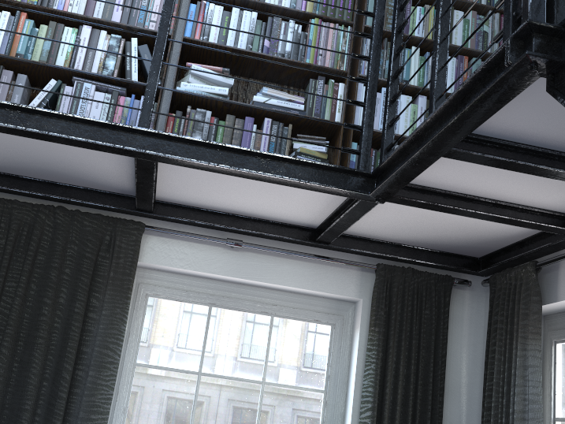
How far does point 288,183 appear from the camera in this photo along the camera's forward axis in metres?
2.64

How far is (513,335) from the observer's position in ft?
10.2

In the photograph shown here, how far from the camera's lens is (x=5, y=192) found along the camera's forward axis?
332cm

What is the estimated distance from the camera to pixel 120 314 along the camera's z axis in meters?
3.20

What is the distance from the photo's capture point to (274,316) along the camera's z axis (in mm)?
3555

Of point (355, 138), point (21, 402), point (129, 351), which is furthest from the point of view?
point (355, 138)

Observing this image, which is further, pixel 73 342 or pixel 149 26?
pixel 149 26

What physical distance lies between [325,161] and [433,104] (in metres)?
1.28

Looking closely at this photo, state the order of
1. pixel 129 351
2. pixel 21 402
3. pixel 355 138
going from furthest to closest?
pixel 355 138 → pixel 129 351 → pixel 21 402

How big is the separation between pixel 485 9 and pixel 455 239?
53.3 inches

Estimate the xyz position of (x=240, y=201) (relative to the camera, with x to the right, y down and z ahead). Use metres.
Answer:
(-0.19, -0.05, 3.22)

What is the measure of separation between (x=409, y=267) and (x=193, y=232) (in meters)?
1.10

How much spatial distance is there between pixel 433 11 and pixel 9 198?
94.1 inches

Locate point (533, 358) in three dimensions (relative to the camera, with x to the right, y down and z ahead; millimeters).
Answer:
(1058, 618, 2961)

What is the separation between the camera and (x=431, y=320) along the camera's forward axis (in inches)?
136

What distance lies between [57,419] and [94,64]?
1622 millimetres

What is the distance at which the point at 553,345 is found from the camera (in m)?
3.19

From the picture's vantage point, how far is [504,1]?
1.79 meters

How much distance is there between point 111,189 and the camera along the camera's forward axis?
3.31 metres

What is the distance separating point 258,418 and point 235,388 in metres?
0.18

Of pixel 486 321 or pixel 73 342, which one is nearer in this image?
pixel 73 342

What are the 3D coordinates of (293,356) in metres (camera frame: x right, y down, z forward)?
(0.06, 0.73, 3.54)
